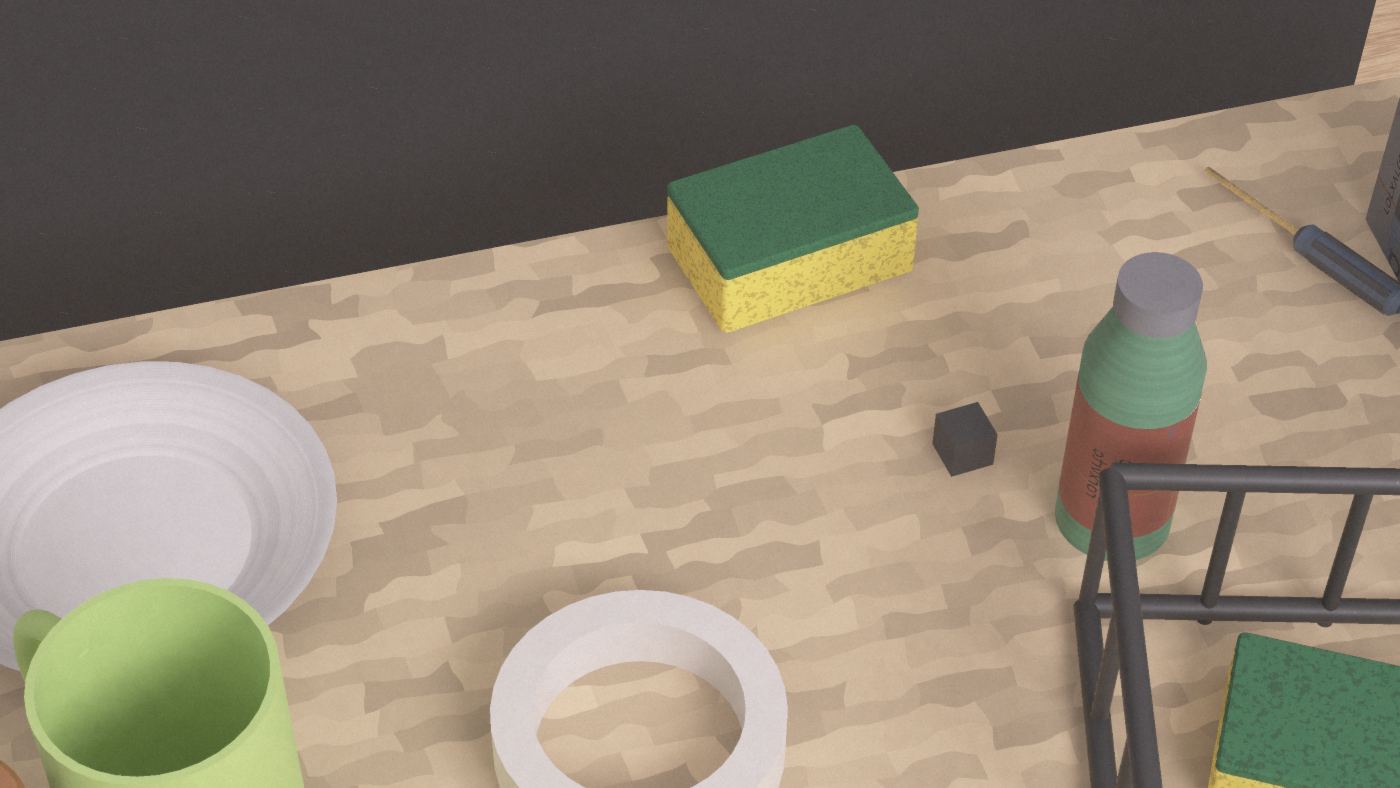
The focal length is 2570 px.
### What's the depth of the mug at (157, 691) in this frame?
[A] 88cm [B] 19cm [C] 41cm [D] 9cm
A

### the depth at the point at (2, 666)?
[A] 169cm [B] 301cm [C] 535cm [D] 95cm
D

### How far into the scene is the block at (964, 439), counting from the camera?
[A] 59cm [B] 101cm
B

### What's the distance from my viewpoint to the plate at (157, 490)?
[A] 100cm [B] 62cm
A

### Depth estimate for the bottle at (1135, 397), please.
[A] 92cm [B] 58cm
A

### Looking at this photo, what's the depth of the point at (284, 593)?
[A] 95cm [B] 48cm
A

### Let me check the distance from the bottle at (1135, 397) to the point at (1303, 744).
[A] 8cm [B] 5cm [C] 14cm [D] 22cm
C

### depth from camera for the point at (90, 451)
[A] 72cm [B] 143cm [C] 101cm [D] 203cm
C

